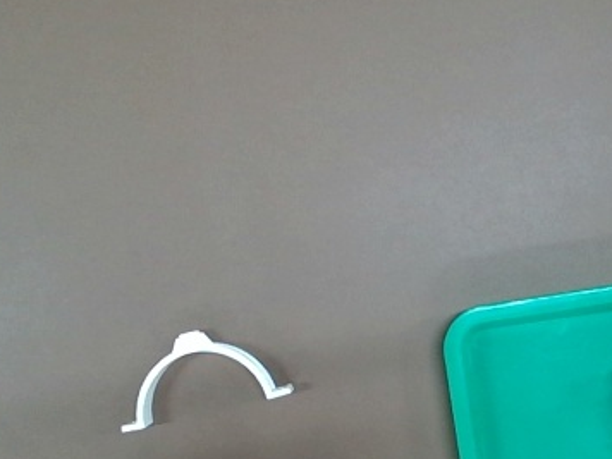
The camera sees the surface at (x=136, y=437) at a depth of 60 cm.
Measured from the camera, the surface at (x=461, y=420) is 54 cm away.
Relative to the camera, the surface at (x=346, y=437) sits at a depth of 58 cm.
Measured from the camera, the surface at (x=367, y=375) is 58 cm away.
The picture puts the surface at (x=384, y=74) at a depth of 59 cm.
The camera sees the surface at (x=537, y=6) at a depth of 57 cm.
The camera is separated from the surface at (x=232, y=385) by 59 cm.
